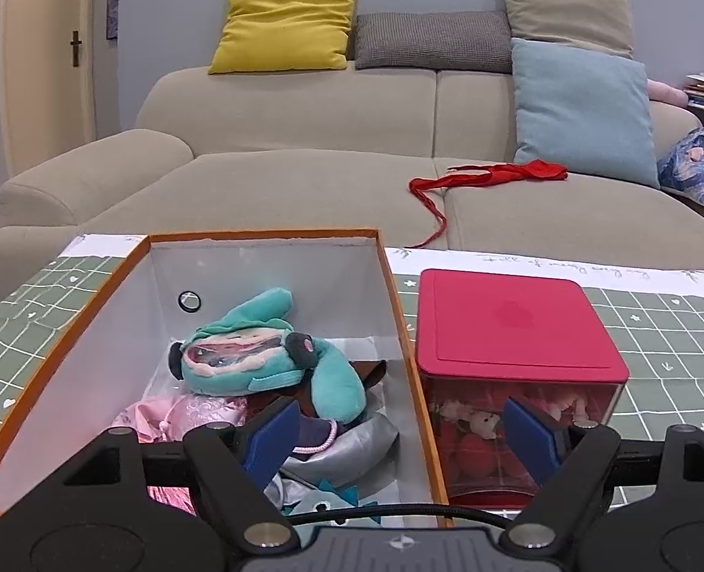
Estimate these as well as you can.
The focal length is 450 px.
Depth reading at the beige sofa at pixel (309, 178)? Round it. Tell me briefly.
Answer:
Approximately 0.97 m.
I want to know how far the red garment at pixel (490, 178) is from the camera. Round it. Tell me briefly.
Answer:
Roughly 0.90 m.
camera to the teal plush doll at pixel (255, 347) longer than camera to the red lid at pixel (514, 323)? (Y/N)
Answer:
Y.
I need the actual distance from the red lid at pixel (514, 323) to pixel (210, 119), not the on-screen one. Round it. Tell me briefly.
Answer:
The distance is about 1.31 m.
Would pixel (606, 38) be more than 0.6 m from the camera in this shot? (Y/N)
Answer:
Y.
From where this photo was taken, how far away is pixel (146, 294)? Round it. Tell me briefly.
Answer:
0.38 m.
Let me know the depth of pixel (183, 402). Round it. Tell me briefly.
Answer:
Depth: 0.32 m.
Depth reading at pixel (93, 401)? Round it. Tell me briefly.
Answer:
About 0.27 m.
